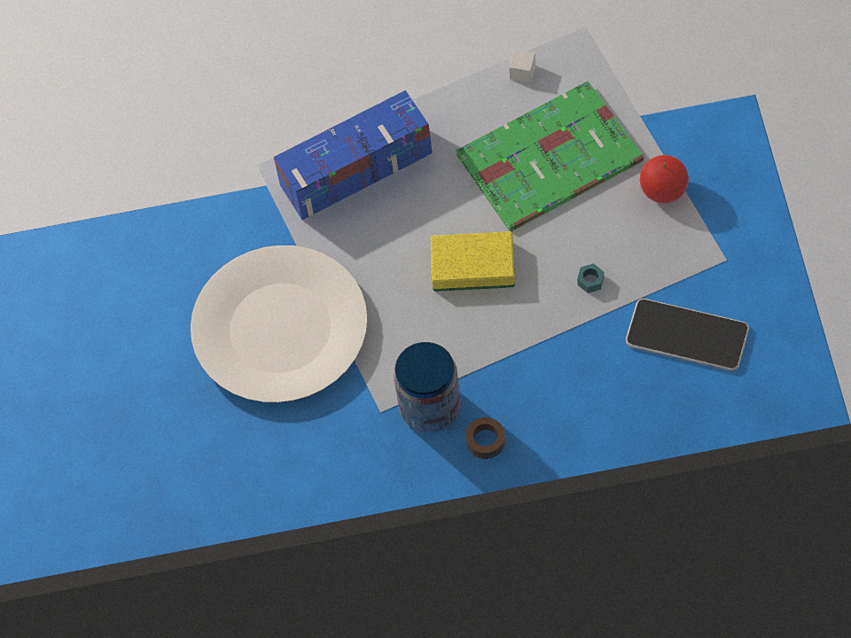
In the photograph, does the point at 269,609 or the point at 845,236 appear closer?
the point at 269,609

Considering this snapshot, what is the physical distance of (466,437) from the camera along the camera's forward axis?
314.6cm

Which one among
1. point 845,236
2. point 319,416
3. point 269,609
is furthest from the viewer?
point 845,236

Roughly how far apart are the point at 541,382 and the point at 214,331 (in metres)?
0.441

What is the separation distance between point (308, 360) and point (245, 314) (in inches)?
4.43

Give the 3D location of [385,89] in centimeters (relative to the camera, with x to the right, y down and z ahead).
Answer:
(-7.5, -42.7, 454.2)

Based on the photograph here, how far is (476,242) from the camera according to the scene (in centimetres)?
326.8

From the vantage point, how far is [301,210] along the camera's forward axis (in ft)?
10.875

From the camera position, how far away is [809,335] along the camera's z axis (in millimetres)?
3203

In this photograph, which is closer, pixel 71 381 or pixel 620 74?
pixel 71 381

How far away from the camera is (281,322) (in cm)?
326.0

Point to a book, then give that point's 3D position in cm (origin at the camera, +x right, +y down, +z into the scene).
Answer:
[549,156], at (16.9, -22.2, 334.5)

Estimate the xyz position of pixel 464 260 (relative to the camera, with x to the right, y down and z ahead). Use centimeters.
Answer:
(5.1, -7.8, 325.7)

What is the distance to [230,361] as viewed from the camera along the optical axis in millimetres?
3231

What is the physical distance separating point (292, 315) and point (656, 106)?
1.414 meters

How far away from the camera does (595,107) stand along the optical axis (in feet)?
11.078

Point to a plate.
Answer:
(278, 323)

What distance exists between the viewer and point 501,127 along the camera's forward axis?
337.2 cm

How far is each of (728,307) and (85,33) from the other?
6.031 ft
